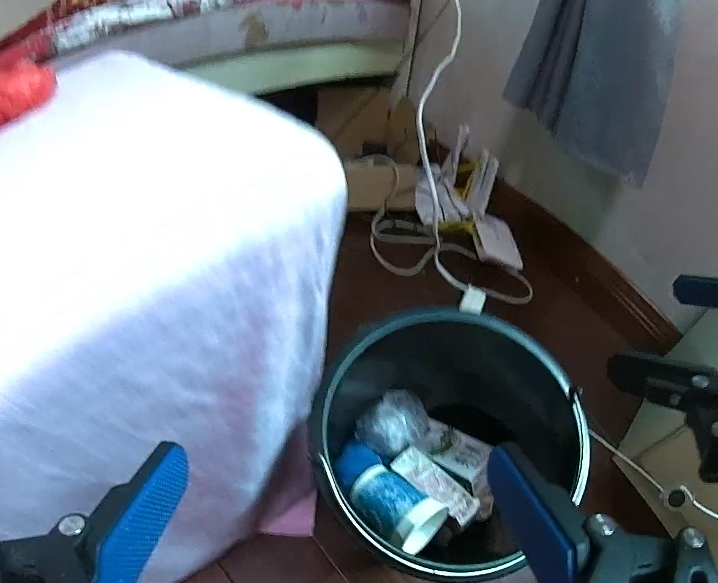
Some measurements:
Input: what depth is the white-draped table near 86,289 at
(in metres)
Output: ~0.092 m
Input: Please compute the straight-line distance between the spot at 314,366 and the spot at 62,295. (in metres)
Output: ~0.154 m
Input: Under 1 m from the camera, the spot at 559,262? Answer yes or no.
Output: Yes
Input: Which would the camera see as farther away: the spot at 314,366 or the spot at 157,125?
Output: The spot at 314,366
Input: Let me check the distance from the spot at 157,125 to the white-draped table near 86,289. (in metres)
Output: ~0.104 m
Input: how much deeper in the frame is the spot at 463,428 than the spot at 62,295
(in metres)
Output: ~0.363 m
